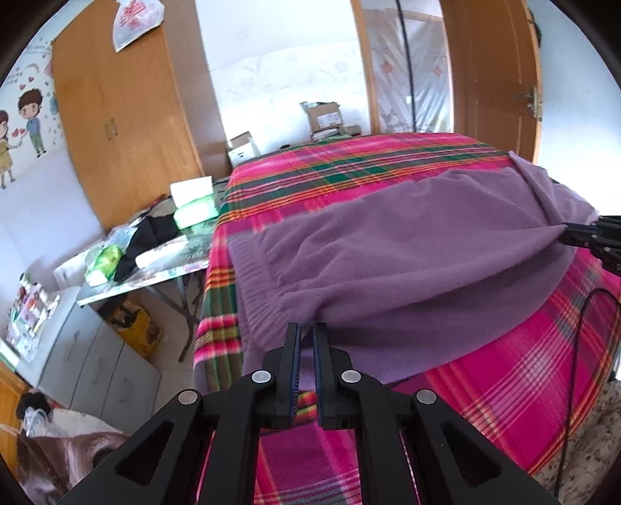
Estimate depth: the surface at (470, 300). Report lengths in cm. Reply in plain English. In camera coordinates, the surface at (470, 300) has a depth of 14.0 centimetres.
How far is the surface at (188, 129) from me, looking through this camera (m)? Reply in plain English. Along the camera's viewing axis, the surface at (188, 129) is 0.842 metres out.
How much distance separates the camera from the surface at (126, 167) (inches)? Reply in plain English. The z-distance from the camera to the surface at (126, 167) is 34.6 inches.
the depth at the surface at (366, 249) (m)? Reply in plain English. The surface at (366, 249) lies at roughly 0.161 metres from the camera.
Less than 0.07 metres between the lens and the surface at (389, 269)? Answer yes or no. no
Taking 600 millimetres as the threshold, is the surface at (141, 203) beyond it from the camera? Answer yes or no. yes
